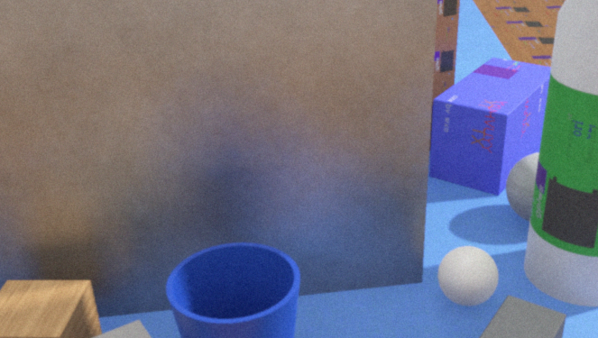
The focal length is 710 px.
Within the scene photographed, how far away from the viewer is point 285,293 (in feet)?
1.28

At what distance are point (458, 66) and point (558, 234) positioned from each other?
0.47 metres

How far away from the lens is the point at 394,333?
1.487ft

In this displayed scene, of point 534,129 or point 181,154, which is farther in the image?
point 534,129

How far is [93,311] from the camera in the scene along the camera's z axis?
0.44 meters

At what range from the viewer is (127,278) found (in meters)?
0.47

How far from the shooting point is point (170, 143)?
42.8 cm

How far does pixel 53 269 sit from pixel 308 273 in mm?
166

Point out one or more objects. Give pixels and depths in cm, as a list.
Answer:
- box [488,123]: 57.9 cm
- ball [468,276]: 45.1 cm
- cup [232,295]: 40.9 cm
- cube [31,326]: 39.7 cm

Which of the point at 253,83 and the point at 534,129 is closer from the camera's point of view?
the point at 253,83

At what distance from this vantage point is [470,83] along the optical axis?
0.63 meters

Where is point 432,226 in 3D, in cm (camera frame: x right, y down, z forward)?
(10.7, 4.6, 56.3)

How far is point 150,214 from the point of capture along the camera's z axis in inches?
17.67

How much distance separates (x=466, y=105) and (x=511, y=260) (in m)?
0.14

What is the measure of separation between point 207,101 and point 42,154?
0.10 meters

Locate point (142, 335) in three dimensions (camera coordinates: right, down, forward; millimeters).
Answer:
(-83, 89, 380)

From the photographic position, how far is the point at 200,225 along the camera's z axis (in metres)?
0.46
